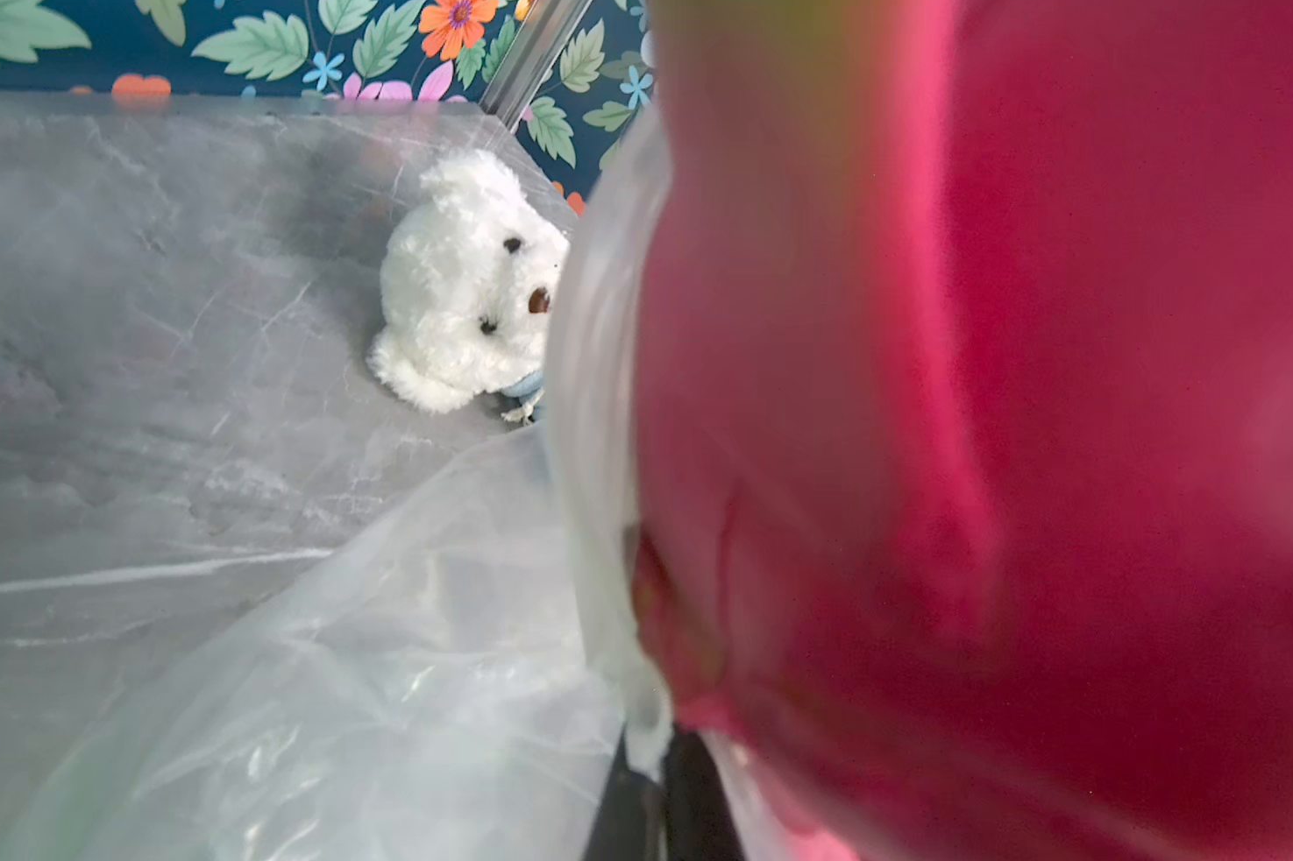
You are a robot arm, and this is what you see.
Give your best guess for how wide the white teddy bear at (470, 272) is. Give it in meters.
0.095 m.
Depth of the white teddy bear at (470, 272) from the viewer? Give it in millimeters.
327 mm.
